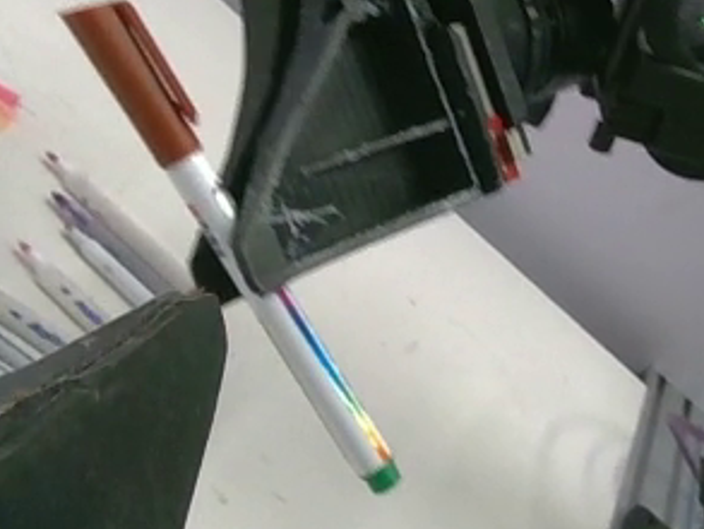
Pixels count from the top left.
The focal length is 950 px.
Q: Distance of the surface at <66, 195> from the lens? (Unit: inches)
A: 20.1 in
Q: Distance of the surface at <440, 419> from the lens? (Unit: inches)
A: 22.1 in
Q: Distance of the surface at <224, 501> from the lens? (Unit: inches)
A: 16.8 in
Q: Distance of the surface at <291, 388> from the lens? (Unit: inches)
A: 19.9 in
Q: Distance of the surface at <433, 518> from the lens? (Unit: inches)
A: 19.6 in
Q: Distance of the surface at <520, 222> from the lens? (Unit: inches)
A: 31.7 in
